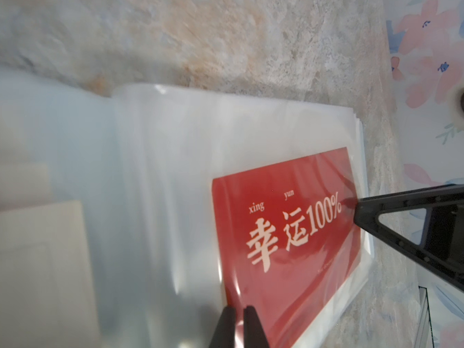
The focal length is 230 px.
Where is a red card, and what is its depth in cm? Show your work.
Location: (284, 206)
Edge pixels: (276, 163), (306, 327)
Apparent size = sqrt((306 - 276)^2 + (327 - 163)^2) = 167 px
True size ≈ 9.3 cm
Distance = focal length * true size / apparent size = 230 * 9.3 / 167 = 12.8 cm
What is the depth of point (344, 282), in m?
0.182
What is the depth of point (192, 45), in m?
0.110
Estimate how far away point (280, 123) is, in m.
0.132
